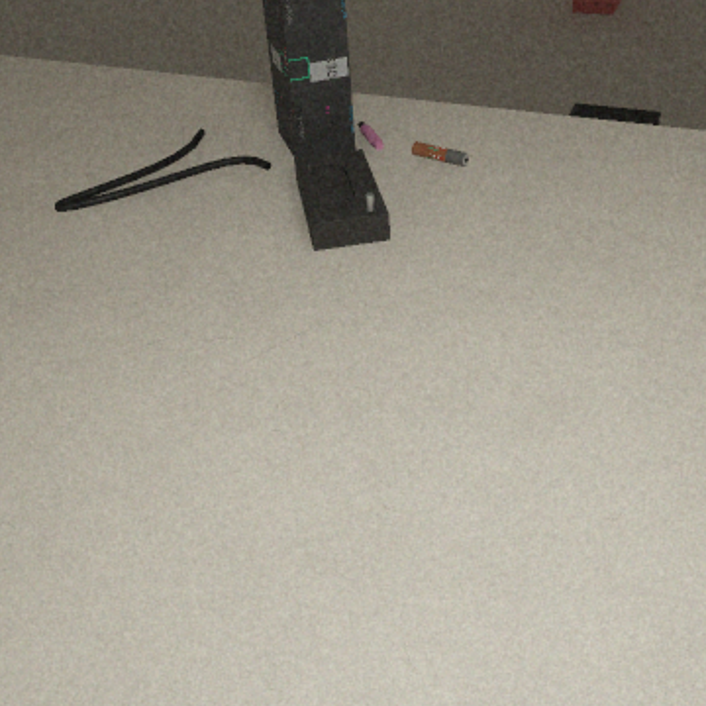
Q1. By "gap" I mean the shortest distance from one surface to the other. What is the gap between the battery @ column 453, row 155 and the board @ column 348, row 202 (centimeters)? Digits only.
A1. 4.2

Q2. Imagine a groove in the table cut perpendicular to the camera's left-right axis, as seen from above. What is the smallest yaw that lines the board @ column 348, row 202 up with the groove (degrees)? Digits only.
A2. 6

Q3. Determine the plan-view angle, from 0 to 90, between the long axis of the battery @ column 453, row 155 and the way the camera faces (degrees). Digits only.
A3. 53

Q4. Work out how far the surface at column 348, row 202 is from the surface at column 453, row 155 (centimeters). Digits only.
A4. 10.8

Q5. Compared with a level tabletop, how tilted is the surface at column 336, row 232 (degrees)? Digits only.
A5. 89

